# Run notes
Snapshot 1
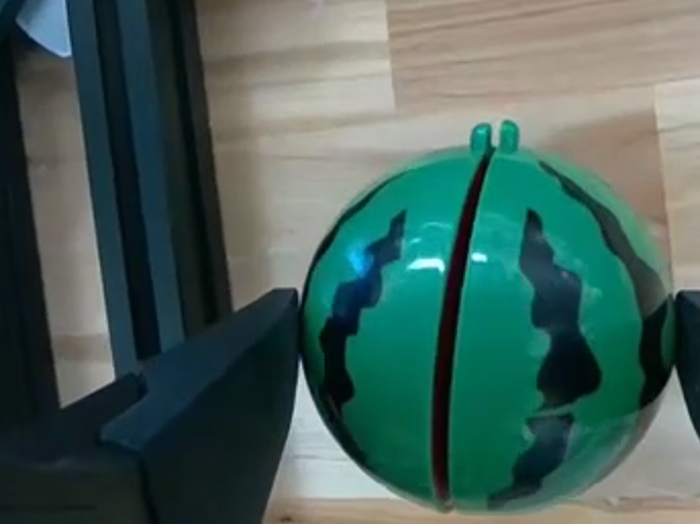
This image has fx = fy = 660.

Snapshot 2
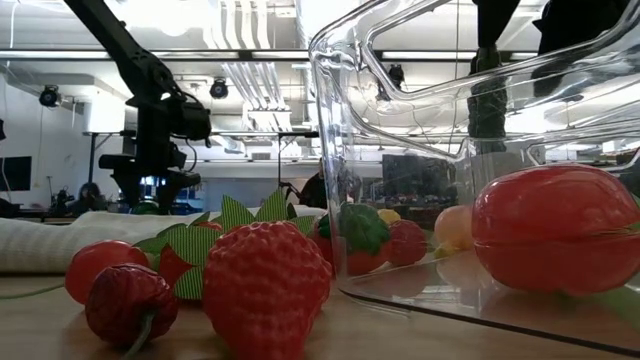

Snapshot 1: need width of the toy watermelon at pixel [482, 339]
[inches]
Best guess: 2.3 in.

